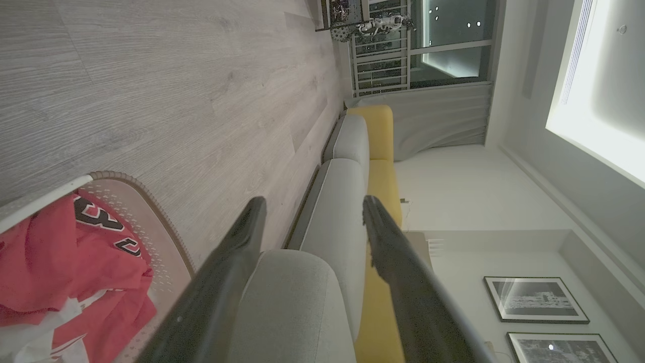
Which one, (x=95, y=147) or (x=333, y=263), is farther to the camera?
(x=333, y=263)

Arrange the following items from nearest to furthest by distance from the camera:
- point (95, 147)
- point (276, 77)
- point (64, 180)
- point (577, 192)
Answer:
point (64, 180) → point (95, 147) → point (276, 77) → point (577, 192)

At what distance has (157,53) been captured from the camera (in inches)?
22.02

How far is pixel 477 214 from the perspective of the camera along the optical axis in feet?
8.29

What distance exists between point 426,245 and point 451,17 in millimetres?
3203

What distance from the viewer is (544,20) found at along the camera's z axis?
9.167 ft

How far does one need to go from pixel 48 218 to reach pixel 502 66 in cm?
435.7

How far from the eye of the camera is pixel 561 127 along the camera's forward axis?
8.500ft

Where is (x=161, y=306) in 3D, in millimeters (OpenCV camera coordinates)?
(-281, 237, 423)

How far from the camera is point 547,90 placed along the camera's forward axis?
2808mm

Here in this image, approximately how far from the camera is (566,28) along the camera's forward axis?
8.195 ft

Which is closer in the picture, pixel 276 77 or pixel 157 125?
pixel 157 125

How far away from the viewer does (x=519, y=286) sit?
2072mm

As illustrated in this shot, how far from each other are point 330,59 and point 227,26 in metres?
2.14

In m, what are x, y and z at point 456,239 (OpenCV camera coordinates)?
(1.349, 0.662, 2.408)

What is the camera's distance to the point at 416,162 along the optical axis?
366.6 cm

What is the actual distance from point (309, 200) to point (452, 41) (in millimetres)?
3513

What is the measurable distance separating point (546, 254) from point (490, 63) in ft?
8.72

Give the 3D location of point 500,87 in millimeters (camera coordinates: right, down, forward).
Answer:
(2530, -1197, 3374)

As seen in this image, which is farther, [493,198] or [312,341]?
[493,198]

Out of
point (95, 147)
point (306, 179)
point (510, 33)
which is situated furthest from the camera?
point (510, 33)

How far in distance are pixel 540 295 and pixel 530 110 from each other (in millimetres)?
2360

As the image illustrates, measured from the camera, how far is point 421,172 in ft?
11.12
